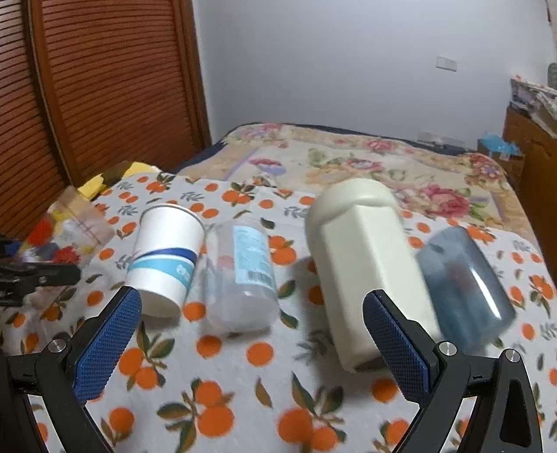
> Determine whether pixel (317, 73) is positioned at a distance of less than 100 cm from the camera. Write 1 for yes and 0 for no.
0
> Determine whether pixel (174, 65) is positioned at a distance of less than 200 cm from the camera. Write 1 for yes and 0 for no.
1
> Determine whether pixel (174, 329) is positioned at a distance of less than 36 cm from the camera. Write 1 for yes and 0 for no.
1
